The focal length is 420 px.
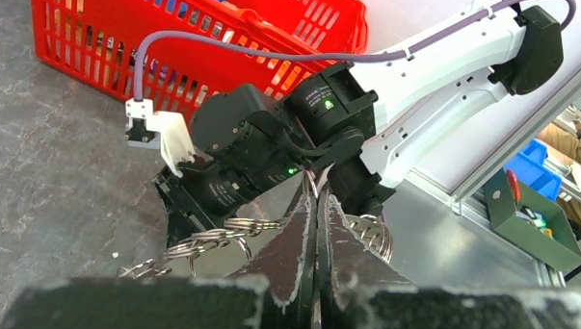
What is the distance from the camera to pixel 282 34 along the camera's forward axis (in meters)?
0.499

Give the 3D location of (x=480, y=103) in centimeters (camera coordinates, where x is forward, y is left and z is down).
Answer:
(50.3, -23.9, -7.7)

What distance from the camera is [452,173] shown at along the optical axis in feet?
2.871

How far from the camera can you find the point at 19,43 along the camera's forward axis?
0.643m

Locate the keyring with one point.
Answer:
(201, 240)

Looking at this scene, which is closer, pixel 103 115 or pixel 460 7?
pixel 103 115

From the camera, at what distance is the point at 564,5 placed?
0.634 meters

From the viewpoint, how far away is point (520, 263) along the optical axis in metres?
0.846

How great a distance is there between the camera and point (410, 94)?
0.414m

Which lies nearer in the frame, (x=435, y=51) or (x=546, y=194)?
(x=435, y=51)

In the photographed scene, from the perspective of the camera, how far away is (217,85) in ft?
1.915

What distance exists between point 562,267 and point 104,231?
2.833ft

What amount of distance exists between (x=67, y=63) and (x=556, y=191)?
1050 mm

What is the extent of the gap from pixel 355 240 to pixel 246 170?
0.305m

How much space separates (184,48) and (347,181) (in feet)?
0.919

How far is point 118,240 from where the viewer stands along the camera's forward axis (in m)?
0.501

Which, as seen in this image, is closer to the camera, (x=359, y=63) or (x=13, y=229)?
(x=359, y=63)

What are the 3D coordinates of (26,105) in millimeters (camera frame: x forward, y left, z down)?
(573, 347, -79)
